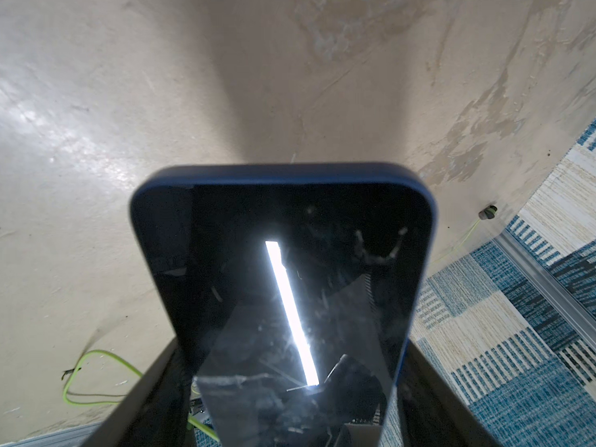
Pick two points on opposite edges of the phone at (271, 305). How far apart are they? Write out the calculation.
Real size: about 7.2 cm
Edges: (164, 307), (414, 303)
Size in the image = sqrt((414 - 164)^2 + (307 - 303)^2) = 250 px
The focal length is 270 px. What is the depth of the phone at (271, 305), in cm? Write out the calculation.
Depth = focal length * real size / size in the image = 270 * 7.2 / 250 = 7.8 cm
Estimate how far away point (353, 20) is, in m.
0.10
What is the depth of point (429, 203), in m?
0.06
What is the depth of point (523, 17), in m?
0.14
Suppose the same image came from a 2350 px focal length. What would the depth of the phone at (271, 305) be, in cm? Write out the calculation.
Depth = focal length * real size / size in the image = 2350 * 7.2 / 250 = 67.7 cm
